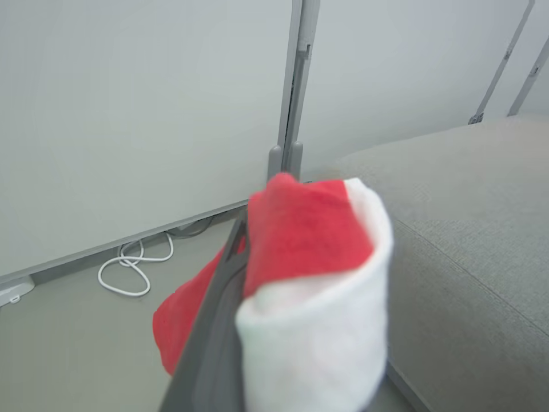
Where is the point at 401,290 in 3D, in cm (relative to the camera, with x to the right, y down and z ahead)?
(18.3, 12.1, 40.8)

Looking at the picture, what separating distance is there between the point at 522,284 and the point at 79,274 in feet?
2.822

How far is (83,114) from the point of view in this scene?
49.2cm

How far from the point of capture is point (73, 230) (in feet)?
1.987

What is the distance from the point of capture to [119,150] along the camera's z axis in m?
0.565

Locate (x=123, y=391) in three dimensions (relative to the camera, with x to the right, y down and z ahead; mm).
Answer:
(-276, 339, 500)

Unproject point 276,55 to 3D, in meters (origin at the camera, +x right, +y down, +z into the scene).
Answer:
(0.005, -0.349, 0.637)

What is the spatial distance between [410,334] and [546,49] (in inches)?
52.71

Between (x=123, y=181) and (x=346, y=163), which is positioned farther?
(x=123, y=181)

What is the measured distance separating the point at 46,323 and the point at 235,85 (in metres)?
0.666

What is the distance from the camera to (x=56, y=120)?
474 mm

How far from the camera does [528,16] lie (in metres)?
1.034

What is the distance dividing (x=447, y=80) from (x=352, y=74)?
1.656 feet

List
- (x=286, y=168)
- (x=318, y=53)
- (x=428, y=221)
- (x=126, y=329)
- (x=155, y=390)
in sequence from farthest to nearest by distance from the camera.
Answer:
(x=286, y=168)
(x=318, y=53)
(x=126, y=329)
(x=155, y=390)
(x=428, y=221)

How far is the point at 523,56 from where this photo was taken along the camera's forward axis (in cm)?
110.6

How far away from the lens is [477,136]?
64.6 cm

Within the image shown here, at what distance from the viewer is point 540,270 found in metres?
0.330

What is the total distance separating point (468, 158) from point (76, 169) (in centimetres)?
76.5

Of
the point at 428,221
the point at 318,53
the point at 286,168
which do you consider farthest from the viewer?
the point at 286,168

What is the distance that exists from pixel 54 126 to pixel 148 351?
0.466 metres

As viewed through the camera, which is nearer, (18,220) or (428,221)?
(428,221)

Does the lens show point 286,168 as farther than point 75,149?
Yes

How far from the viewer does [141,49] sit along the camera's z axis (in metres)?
0.485
